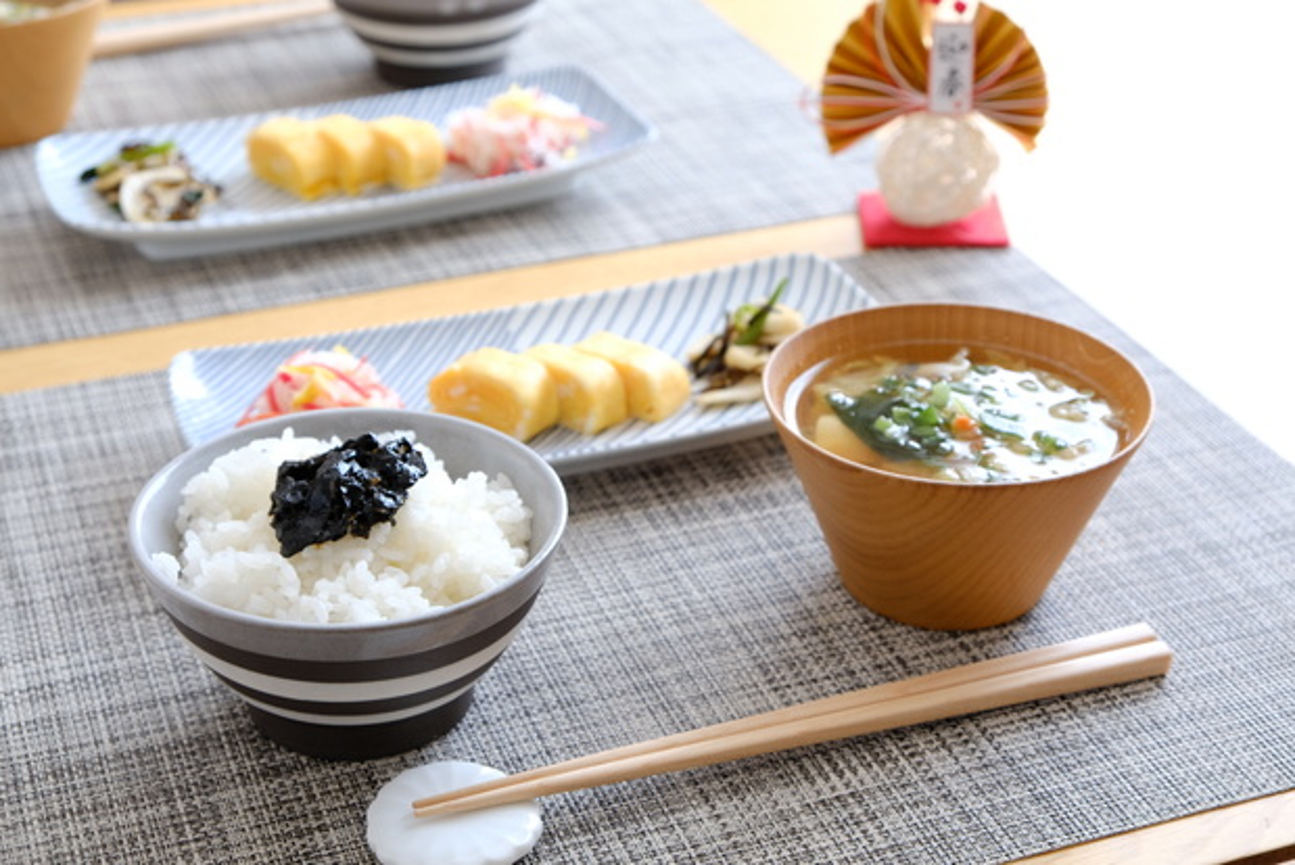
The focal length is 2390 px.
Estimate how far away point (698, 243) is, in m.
0.95
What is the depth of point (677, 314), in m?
0.88
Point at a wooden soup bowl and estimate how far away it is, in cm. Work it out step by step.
Location: (949, 521)
Edges: (940, 629), (961, 308)
Size in the image = sqrt((961 - 940)^2 + (629 - 308)^2) = 322 px
Real size: about 9.4 cm
Depth = focal length * real size / size in the image = 2390 * 9.4 / 322 = 69.8 cm
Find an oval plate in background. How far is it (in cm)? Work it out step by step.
Location: (328, 214)
Edges: (53, 205), (654, 130)
Size in the image = sqrt((654 - 53)^2 + (205 - 130)^2) = 606 px
Real size: about 24.5 cm
Depth = focal length * real size / size in the image = 2390 * 24.5 / 606 = 96.6 cm
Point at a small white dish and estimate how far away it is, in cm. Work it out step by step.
Location: (533, 324)
Edges: (176, 393), (865, 299)
Size in the image = sqrt((865 - 176)^2 + (393 - 299)^2) = 695 px
Real size: about 24.8 cm
Depth = focal length * real size / size in the image = 2390 * 24.8 / 695 = 85.3 cm
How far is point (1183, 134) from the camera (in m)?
1.10
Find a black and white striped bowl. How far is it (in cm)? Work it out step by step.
Location: (356, 657)
Edges: (193, 648), (556, 548)
Size in the image = sqrt((556 - 193)^2 + (648 - 548)^2) = 377 px
Real size: about 10.0 cm
Depth = focal length * real size / size in the image = 2390 * 10.0 / 377 = 63.4 cm
